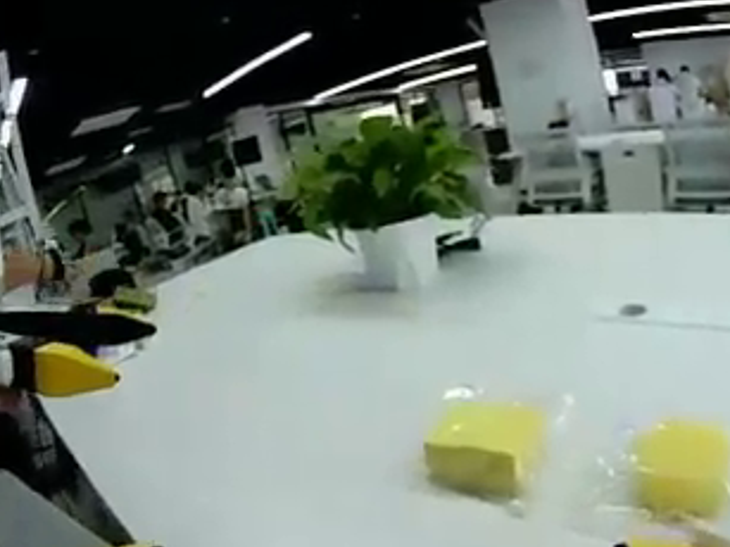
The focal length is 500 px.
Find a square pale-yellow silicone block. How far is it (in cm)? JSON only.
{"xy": [483, 448], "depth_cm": 38.2}
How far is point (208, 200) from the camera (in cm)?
575.0
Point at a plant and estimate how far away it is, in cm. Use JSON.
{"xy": [388, 174], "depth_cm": 80.6}
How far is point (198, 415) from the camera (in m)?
0.652
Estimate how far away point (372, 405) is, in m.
0.573
